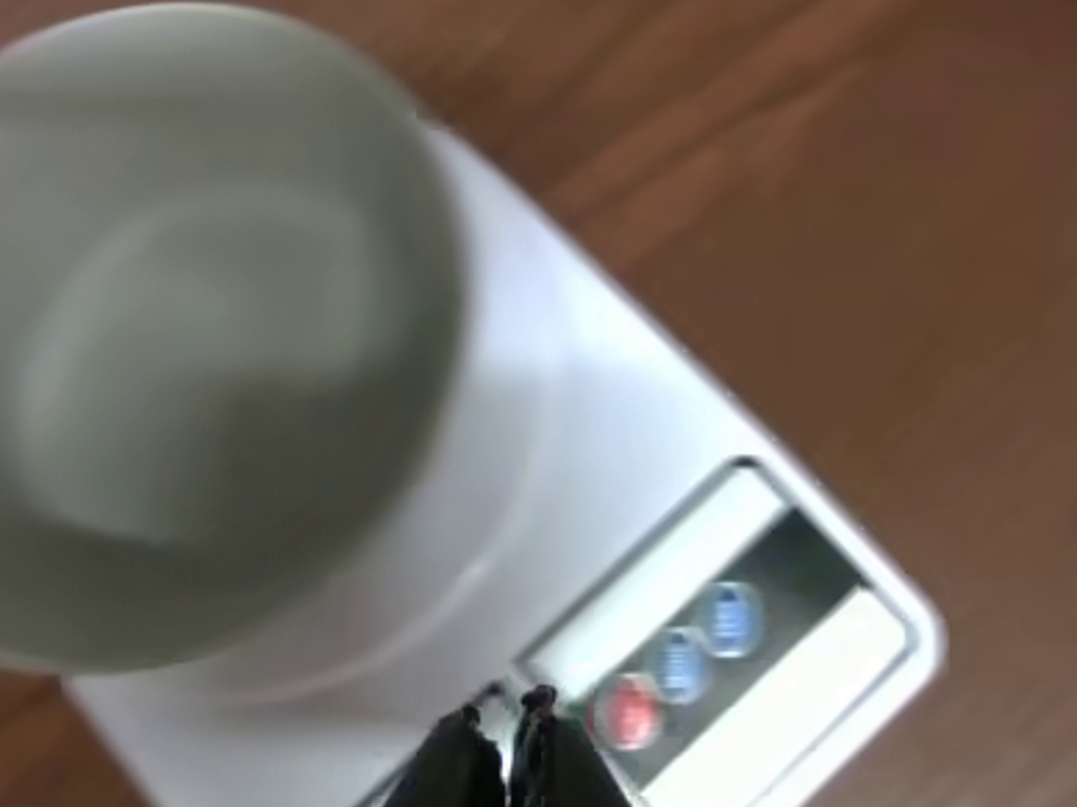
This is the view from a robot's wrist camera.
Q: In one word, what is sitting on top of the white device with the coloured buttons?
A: Bowl
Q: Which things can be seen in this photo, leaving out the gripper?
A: Bowl, white scale, wooden surface
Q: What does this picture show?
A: A blurry view from above of an empty pale grey-green bowl on a white device with red and blue buttons, on a brown wooden surface, with dark gripper tips at the bottom edge.
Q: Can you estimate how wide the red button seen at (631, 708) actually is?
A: 15 mm
